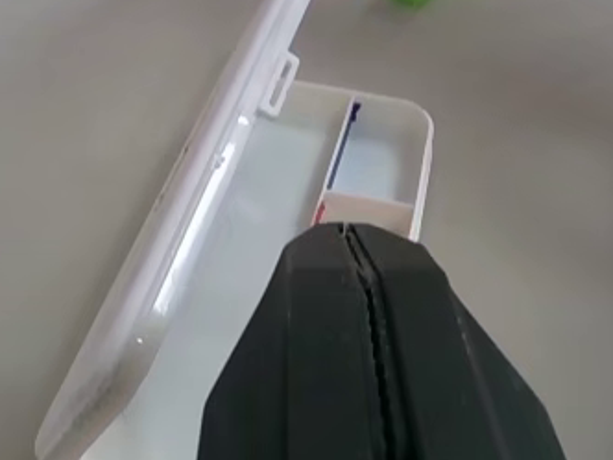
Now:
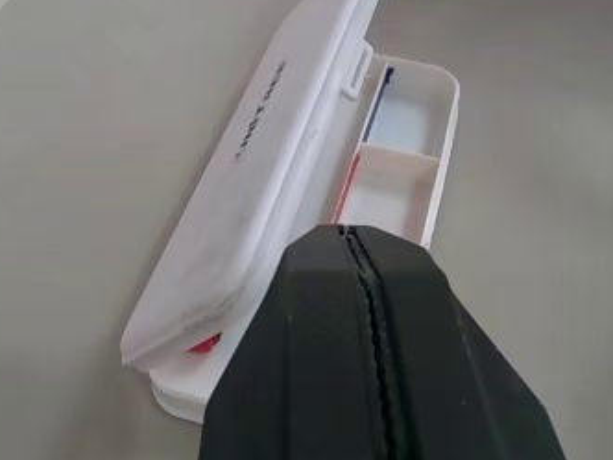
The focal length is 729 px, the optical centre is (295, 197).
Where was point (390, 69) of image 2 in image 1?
[356, 104]
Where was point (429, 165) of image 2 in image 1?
[402, 212]
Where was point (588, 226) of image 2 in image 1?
[580, 275]
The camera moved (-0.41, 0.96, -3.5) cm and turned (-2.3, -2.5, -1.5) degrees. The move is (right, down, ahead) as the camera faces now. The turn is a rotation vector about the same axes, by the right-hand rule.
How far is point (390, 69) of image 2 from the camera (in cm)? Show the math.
In image 1: (356, 104)
Lens distortion: small
Corrected for the turn = (356, 104) rotated by (2.3, 2.5, 1.5) degrees = (391, 76)
Disparity in y = 76 - 69 = 7 px, too small to triangulate
Estimated depth: about 36.5 cm
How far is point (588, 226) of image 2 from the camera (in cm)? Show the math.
In image 1: (580, 275)
Lens distortion: small
Corrected for the turn = (580, 275) rotated by (2.3, 2.5, 1.5) degrees = (614, 255)
Disparity in y = 255 - 226 = 29 px
Pixels from centre = 255 - 197 = 58 px
Depth = (focal length * move down - pixels from centre * move ahead) / disparity = (729 * 0.96 - 58 * (-3.5)) / 29 = (699.84 - (-203)) / 29 = 902.84 / 29 = 31.1 cm
